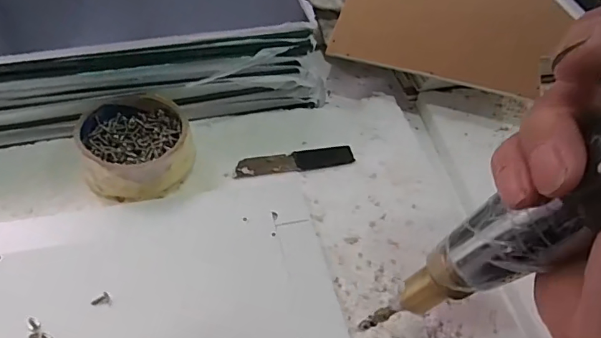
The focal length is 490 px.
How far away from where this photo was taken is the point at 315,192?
0.400 meters

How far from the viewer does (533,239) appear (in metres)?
0.172

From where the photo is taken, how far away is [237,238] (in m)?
0.353

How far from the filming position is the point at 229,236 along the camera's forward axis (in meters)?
0.354

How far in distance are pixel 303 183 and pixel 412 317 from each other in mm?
134

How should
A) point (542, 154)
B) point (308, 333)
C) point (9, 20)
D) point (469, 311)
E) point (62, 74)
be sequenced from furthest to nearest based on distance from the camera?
point (9, 20), point (62, 74), point (469, 311), point (308, 333), point (542, 154)

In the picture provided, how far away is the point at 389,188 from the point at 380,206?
2.1 cm

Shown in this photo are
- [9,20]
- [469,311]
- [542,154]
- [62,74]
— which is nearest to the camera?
[542,154]

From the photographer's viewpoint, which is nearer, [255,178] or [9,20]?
[255,178]

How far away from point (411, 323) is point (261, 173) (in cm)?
16.5

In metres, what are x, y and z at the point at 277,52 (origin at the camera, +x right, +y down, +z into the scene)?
(-0.019, -0.097, 0.411)

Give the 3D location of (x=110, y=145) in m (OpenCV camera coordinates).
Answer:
(-0.149, -0.018, 0.385)

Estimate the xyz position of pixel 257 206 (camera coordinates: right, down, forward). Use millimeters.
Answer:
(-33, 28, 376)

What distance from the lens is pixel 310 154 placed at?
16.73 inches

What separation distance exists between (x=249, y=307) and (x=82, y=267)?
0.374ft

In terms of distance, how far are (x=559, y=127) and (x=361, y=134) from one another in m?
0.294

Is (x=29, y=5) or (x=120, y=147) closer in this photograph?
(x=120, y=147)

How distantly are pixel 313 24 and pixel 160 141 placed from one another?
0.160 meters

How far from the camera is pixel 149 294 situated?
12.49 inches

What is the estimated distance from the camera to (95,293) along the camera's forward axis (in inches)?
12.40

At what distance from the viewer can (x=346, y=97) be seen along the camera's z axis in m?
0.513

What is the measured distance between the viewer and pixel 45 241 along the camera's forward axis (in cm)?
34.1
